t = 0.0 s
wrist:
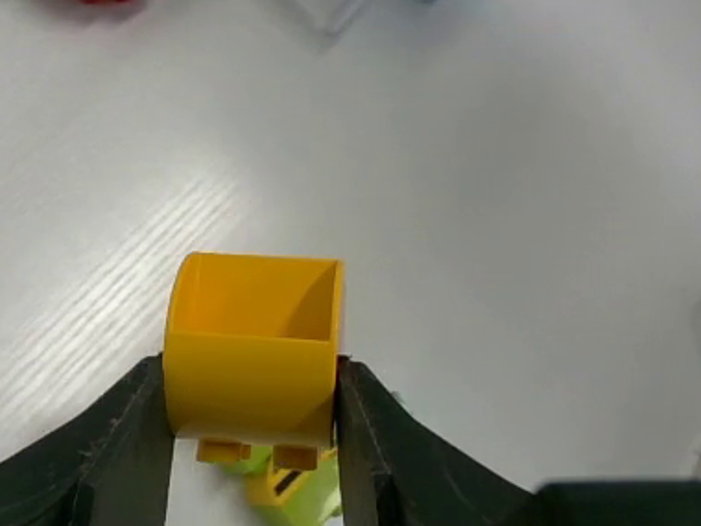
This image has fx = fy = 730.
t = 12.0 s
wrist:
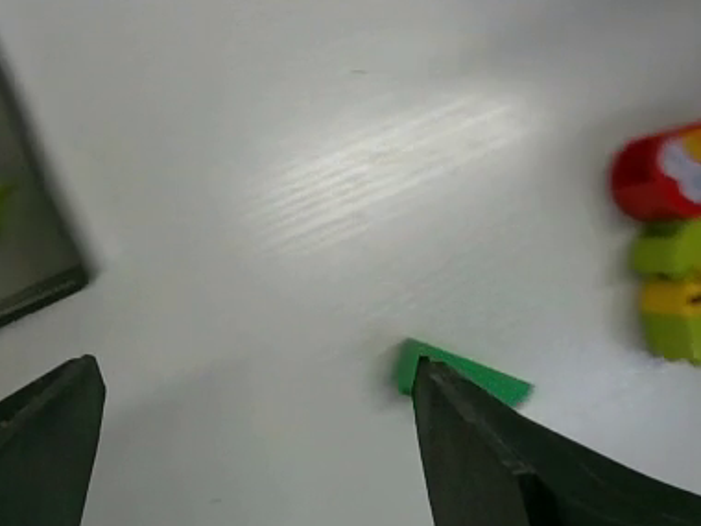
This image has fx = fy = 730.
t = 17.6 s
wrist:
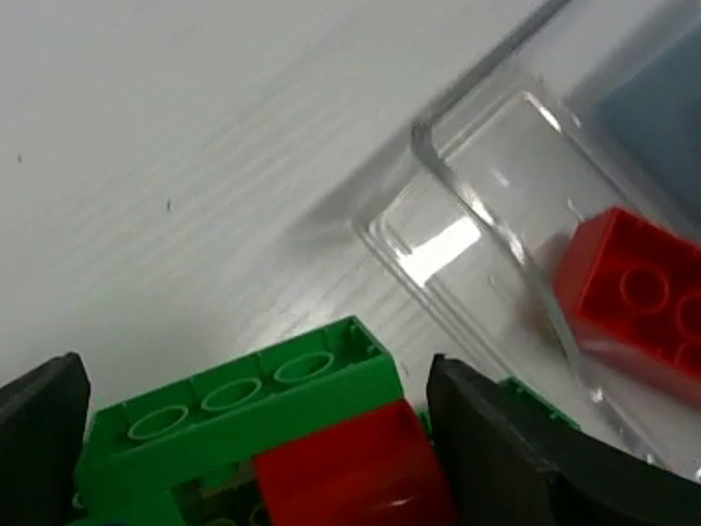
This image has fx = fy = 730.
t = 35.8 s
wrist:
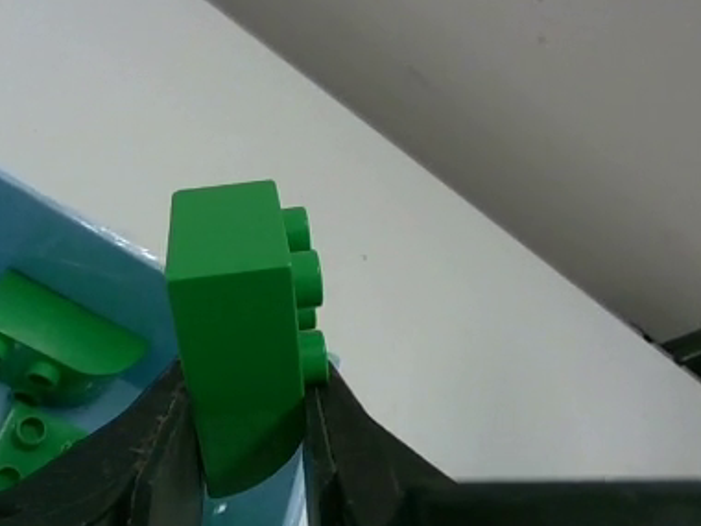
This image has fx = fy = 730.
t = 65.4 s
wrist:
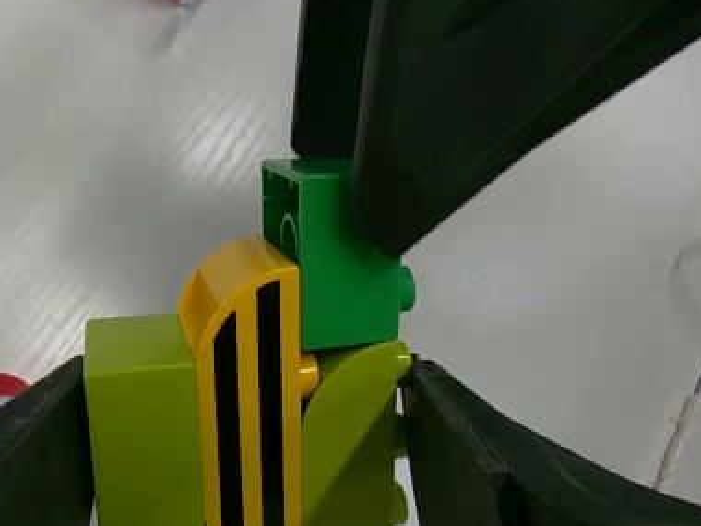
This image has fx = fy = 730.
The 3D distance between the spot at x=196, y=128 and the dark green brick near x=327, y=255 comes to 24 cm.
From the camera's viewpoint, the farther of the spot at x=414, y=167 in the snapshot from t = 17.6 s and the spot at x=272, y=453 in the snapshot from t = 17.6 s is the spot at x=414, y=167 in the snapshot from t = 17.6 s.
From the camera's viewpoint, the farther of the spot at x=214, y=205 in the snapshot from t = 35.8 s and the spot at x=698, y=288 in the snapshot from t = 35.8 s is the spot at x=698, y=288 in the snapshot from t = 35.8 s.
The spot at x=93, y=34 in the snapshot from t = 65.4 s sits 34 cm from the camera.
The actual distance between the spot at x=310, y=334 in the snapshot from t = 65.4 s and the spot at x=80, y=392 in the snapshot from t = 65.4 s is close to 4 cm.
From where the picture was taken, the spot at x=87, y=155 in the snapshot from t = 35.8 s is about 28 cm away.
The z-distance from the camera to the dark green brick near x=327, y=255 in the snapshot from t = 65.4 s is 13 cm.
